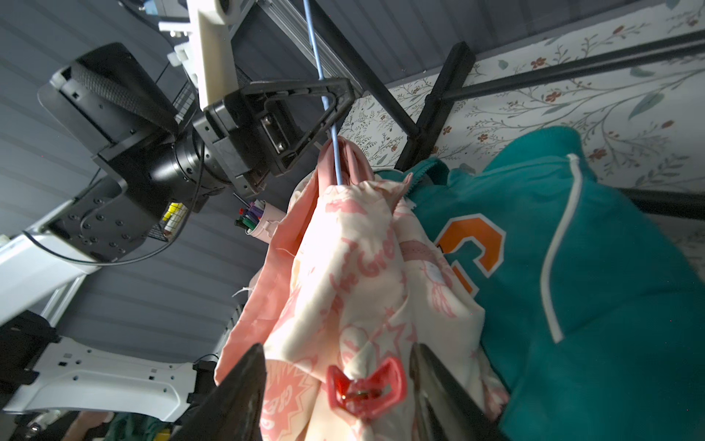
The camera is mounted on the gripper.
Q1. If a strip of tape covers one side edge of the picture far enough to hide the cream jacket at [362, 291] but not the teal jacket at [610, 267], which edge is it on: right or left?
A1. left

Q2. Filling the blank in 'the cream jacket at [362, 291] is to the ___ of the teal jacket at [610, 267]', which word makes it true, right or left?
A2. left

